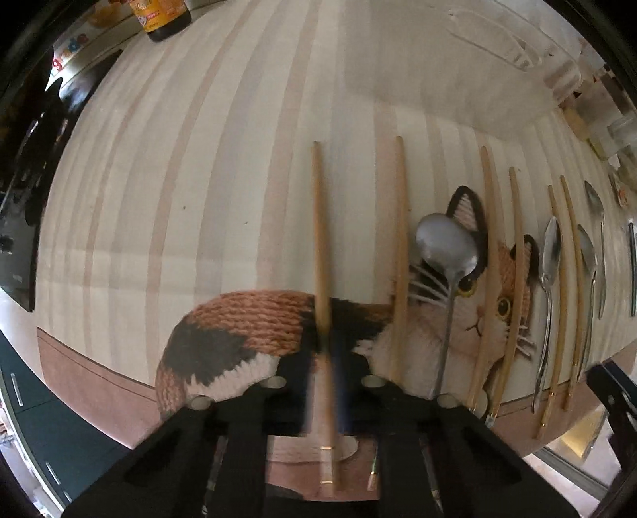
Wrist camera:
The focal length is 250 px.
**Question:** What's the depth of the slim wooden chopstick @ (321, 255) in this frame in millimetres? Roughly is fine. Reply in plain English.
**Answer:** The distance between the lens and the slim wooden chopstick @ (321, 255) is 127 mm.

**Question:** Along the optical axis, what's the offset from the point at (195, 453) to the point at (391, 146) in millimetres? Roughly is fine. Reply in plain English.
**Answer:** Relative to the point at (195, 453), the point at (391, 146) is further back by 88 mm.

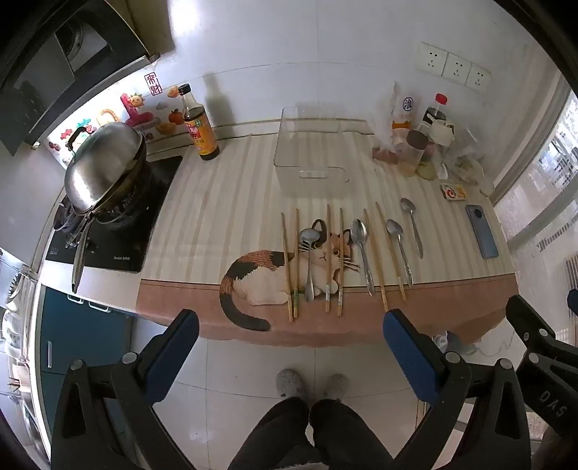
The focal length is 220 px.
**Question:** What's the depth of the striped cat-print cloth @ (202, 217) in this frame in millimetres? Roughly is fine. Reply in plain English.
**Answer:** The distance between the lens and the striped cat-print cloth @ (202, 217) is 489 mm.

